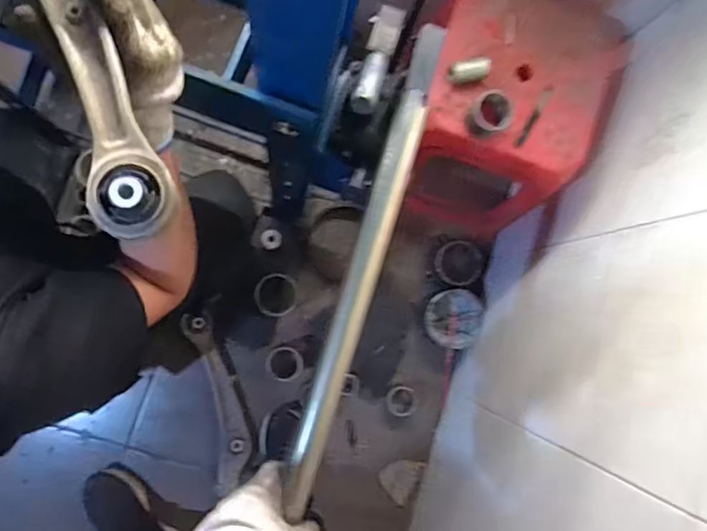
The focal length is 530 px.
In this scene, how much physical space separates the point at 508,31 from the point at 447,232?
0.433 meters

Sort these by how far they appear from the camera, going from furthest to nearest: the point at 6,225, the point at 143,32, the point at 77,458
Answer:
the point at 77,458 → the point at 6,225 → the point at 143,32

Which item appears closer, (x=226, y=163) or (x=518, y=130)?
(x=518, y=130)

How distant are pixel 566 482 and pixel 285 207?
0.701m

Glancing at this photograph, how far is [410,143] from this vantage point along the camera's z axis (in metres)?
0.530

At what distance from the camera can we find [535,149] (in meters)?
0.796

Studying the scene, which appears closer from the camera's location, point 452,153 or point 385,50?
point 385,50

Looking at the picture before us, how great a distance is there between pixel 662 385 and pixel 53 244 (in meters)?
0.940

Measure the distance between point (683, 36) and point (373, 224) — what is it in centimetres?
58.6

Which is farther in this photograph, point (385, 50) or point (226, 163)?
point (226, 163)

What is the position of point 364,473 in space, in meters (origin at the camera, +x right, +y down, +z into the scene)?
(0.024, 0.444, 1.136)

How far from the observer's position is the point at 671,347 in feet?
1.927

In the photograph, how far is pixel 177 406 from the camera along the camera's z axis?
3.576 feet

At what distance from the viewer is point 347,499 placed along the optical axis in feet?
3.701

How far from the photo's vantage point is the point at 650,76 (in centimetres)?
80.7

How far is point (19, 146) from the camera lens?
0.906 meters

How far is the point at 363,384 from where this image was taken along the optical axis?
113.5 cm

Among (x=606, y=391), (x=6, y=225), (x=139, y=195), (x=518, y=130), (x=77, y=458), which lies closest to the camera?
(x=139, y=195)

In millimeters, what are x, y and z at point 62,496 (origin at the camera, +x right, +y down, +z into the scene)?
(-578, 458, 1053)

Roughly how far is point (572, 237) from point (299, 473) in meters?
0.602

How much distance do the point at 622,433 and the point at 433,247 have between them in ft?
1.992

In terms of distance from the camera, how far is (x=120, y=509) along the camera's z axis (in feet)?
3.468

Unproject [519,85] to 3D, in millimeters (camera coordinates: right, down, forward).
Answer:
(251, -273, 805)
